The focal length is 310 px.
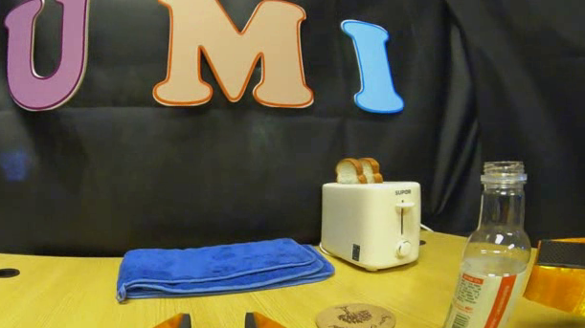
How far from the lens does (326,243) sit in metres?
0.613

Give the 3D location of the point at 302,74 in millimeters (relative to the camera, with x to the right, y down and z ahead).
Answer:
(29, -228, 665)

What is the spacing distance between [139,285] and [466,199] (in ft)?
3.115

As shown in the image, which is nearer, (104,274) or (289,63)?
(104,274)

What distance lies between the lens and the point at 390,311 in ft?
1.023

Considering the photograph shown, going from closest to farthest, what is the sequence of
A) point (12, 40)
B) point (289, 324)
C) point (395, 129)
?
point (289, 324)
point (12, 40)
point (395, 129)

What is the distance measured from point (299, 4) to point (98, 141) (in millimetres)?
591

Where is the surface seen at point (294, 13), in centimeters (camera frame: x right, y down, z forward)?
(2.6, -40.8, 66.1)

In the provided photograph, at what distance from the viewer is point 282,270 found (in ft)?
1.451

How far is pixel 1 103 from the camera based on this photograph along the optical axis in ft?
1.327

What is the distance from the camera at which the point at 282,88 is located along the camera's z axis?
64.7 cm

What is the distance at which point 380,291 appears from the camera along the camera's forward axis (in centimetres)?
38.1

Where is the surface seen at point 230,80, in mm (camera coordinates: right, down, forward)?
(-121, -196, 600)

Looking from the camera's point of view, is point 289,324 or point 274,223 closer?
point 289,324

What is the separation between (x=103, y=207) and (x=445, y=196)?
0.895 meters

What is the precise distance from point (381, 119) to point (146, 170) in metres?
0.565

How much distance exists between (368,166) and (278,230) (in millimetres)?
252

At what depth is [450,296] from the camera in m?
0.329

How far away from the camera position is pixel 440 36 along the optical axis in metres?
0.868

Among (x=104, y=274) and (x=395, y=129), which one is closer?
(x=104, y=274)

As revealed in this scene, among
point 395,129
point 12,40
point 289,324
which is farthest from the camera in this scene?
point 395,129

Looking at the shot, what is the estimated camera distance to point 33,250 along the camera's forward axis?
0.439 meters

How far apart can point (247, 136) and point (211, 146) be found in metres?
0.079
